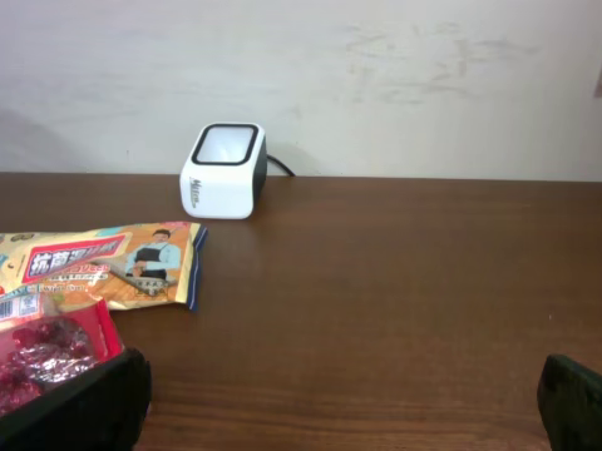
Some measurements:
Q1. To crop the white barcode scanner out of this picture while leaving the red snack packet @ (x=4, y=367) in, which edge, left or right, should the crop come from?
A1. Right.

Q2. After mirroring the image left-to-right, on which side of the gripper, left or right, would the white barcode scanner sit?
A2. Right.

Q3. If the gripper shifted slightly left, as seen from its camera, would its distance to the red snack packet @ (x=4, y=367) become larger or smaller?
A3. Smaller.

